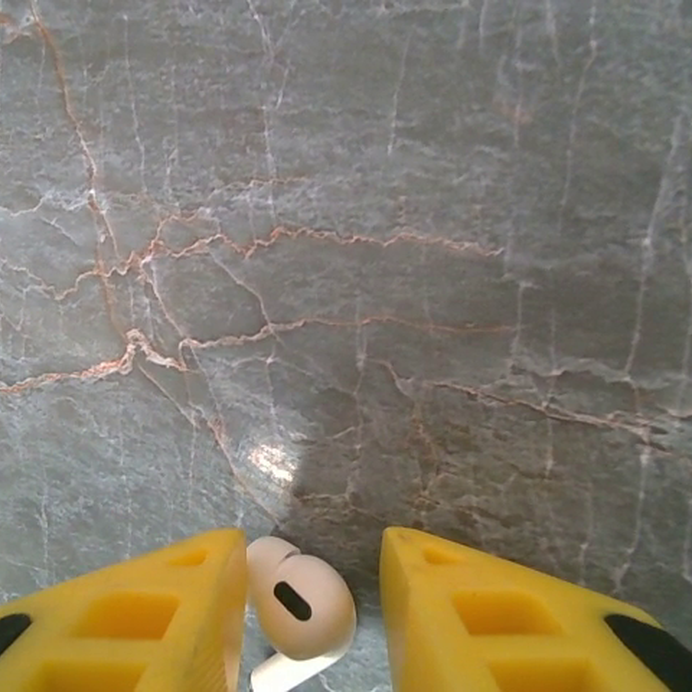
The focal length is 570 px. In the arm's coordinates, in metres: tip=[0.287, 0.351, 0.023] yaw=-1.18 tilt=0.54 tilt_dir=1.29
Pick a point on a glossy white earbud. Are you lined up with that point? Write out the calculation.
Glossy white earbud: pixel (302, 601)
Spot straight below the gripper: (315, 553)
Error right in the picture ≈ 0.001 m
Error up in the picture ≈ -0.006 m
Picture right, in the arm's axes = (cos(yaw), sin(yaw)) = (cos(-1.18), sin(-1.18)) = (0.381, -0.925)
Picture up, in the arm's axes = (-sin(yaw), cos(yaw)) = (0.925, 0.381)
Move = error right × picture right + error up × picture up = 0.001 × (0.381, -0.925) + (-0.006) × (0.925, 0.381) = (-0.005, -0.003) m
Target = tip + move = (0.287, 0.351) + (-0.005, -0.003) = (0.282, 0.348) m
Distance to move = √((-0.005)² + (-0.003)²) = 0.006 m
Lined up (within 0.02 m)? 0.006 < 0.02, so yes
